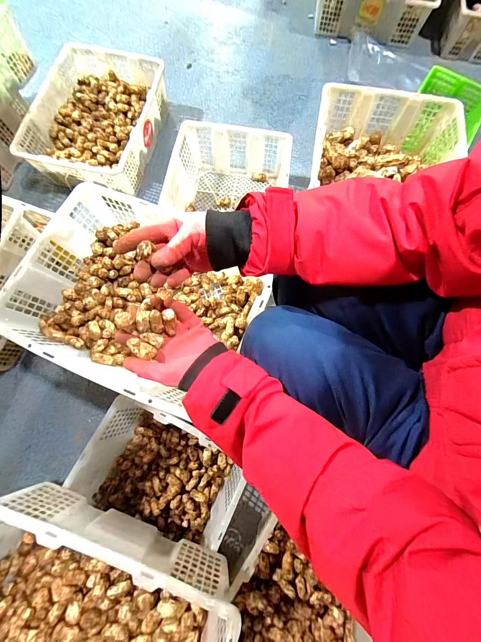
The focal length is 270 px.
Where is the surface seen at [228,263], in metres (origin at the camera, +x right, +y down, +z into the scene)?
(-0.014, -0.075, 0.349)

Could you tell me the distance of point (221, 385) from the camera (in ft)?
1.061

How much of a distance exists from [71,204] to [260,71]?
3.229 feet

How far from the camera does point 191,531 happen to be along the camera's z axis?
0.716 metres

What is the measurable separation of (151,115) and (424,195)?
0.948 m

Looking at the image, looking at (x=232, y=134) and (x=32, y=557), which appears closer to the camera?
(x=32, y=557)

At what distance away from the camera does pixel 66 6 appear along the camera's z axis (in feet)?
3.774

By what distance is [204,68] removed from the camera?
102.7cm

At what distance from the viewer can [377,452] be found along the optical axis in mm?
326

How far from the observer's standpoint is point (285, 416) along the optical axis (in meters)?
0.313

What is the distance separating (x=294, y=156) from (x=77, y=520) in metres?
1.170

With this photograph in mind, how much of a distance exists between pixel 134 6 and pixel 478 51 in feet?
4.578

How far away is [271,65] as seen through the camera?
103.7 centimetres

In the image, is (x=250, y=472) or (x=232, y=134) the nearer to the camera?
(x=250, y=472)

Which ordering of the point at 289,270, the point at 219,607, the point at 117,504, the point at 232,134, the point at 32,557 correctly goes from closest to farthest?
the point at 289,270
the point at 219,607
the point at 32,557
the point at 117,504
the point at 232,134

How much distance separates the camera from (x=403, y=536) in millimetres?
196

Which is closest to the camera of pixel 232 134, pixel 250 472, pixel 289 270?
pixel 250 472

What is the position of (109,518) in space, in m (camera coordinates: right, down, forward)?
(-0.254, 0.384, 0.571)

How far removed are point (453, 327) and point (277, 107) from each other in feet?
3.568

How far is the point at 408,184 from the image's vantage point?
294 mm

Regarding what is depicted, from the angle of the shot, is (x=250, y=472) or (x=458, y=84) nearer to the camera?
(x=250, y=472)

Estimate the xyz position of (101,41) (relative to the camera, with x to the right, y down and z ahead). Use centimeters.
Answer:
(-56.6, -115.3, 108.6)

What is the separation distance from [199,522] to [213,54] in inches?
62.98
